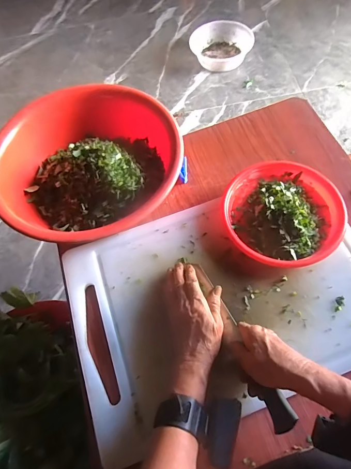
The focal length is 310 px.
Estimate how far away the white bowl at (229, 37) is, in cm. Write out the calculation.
Edges: (188, 43), (254, 43)
True size ~ 31.8 cm
Apparent size = 254 - 188 = 66 px
Distance = focal length * true size / apparent size = 310 * 31.8 / 66 = 149.4 cm
